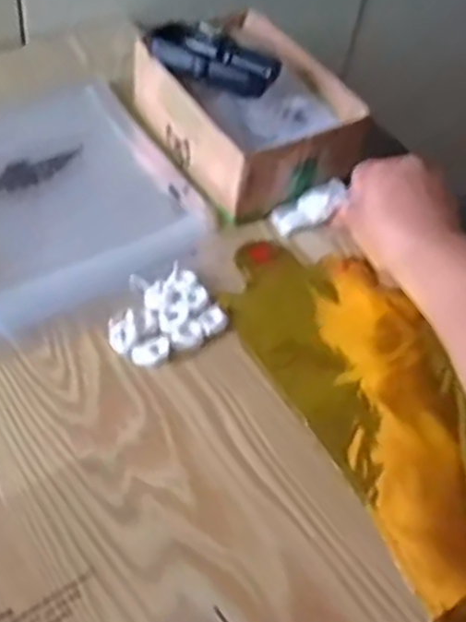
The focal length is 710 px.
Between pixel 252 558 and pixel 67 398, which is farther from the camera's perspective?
pixel 67 398

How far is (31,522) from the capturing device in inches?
15.99

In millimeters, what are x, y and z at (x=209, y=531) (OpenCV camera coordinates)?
(-14, 132, 418)

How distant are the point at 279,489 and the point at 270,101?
32.9 cm

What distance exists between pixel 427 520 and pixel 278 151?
29.2cm

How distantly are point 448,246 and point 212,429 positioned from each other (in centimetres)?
19.7

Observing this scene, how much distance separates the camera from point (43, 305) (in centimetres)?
51.6

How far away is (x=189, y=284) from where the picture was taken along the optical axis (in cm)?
53.8

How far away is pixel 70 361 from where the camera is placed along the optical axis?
1.602ft

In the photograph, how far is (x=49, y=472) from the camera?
42.9 centimetres

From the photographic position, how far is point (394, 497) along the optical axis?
46.5 centimetres

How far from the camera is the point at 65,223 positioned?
1.883 feet

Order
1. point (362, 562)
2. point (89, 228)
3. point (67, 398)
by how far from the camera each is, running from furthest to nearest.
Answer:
point (89, 228) → point (67, 398) → point (362, 562)

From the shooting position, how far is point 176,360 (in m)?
0.499

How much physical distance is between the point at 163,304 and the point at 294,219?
144 millimetres

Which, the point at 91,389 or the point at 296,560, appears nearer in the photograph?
the point at 296,560

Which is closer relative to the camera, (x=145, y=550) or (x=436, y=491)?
(x=145, y=550)

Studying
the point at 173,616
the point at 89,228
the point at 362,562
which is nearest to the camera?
the point at 173,616

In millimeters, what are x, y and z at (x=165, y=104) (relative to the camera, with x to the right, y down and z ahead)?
(-59, -175, 628)

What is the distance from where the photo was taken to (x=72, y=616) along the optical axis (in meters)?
0.372

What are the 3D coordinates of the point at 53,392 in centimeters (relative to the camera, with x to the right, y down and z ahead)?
(-12.1, 5.5, 46.9)

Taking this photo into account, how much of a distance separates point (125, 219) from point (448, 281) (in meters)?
0.256

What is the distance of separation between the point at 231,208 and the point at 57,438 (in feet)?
0.790
